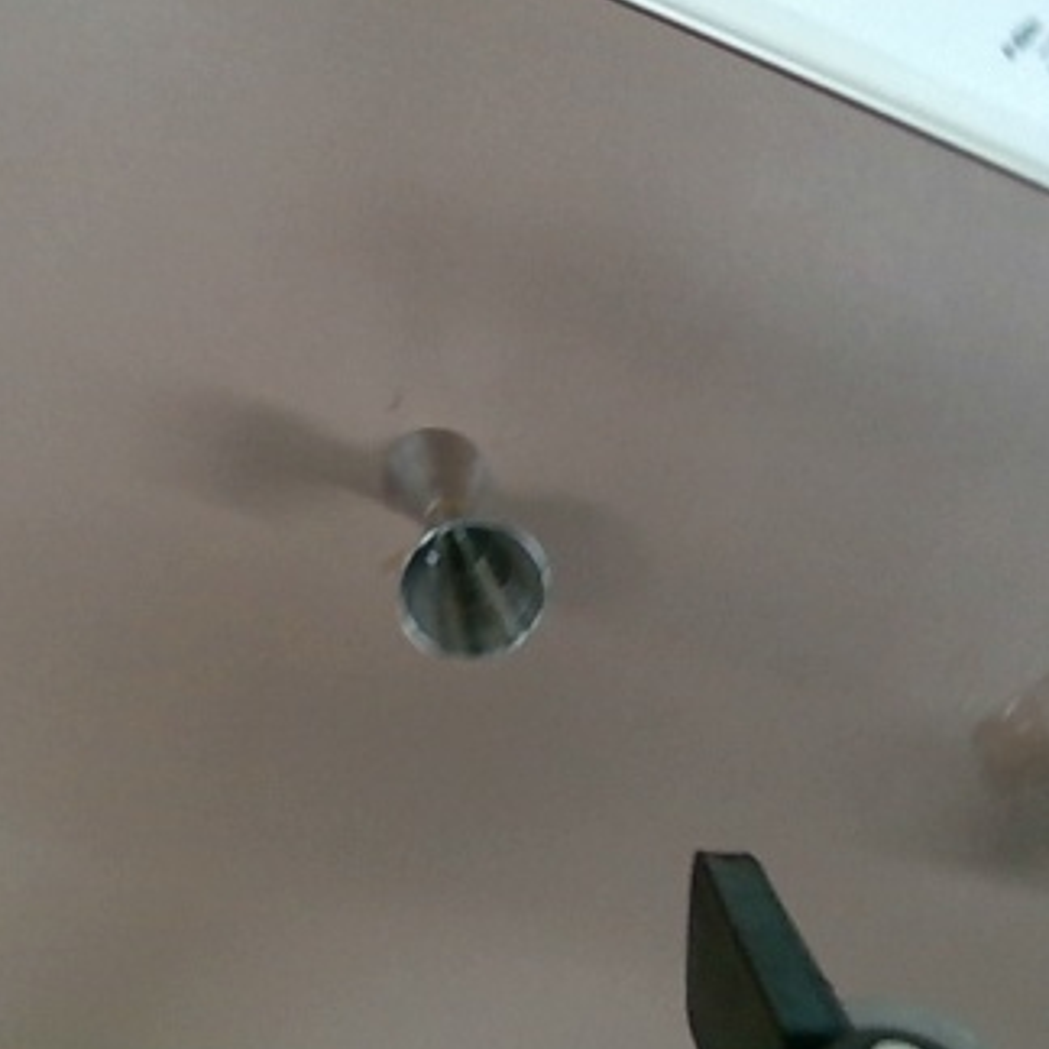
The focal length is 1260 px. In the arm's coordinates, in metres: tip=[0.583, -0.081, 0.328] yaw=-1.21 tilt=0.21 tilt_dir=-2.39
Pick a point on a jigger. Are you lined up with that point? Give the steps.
Jigger: pixel (471, 584)
Spot straight below the gripper: (301, 376)
Error right in the picture ≈ 0.052 m
Error up in the picture ≈ -0.049 m
Picture right, in the arm's axes = (cos(yaw), sin(yaw)) = (cos(-1.21), sin(-1.21)) = (0.353, -0.936)
Picture up, in the arm's axes = (-sin(yaw), cos(yaw)) = (0.936, 0.353)
Move = error right × picture right + error up × picture up = 0.052 × (0.353, -0.936) + (-0.049) × (0.936, 0.353) = (-0.028, -0.066) m
New position = tip + move = (0.583, -0.081) + (-0.028, -0.066) = (0.555, -0.147) m
Length of the move = √((-0.028)² + (-0.066)²) = 0.072 m
Lined up (within 0.02 m)? 0.072 ≥ 0.02, so no
